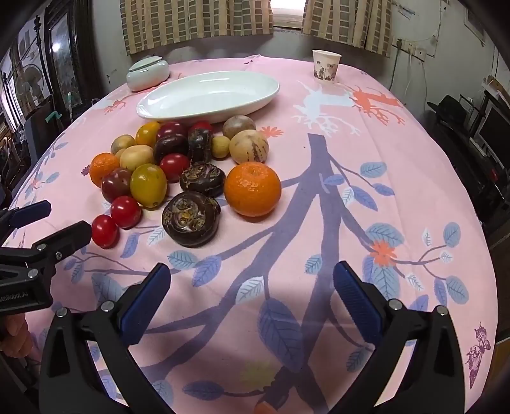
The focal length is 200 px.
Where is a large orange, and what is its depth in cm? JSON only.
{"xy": [252, 190], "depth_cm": 14.6}
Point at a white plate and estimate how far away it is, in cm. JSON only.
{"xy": [213, 96], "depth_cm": 32.2}
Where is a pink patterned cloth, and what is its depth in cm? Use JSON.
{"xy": [252, 326], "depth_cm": 11.5}
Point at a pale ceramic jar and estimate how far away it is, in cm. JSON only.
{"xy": [151, 71], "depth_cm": 39.6}
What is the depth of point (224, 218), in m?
0.170
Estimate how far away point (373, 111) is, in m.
0.287
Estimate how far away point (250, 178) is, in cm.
14.9
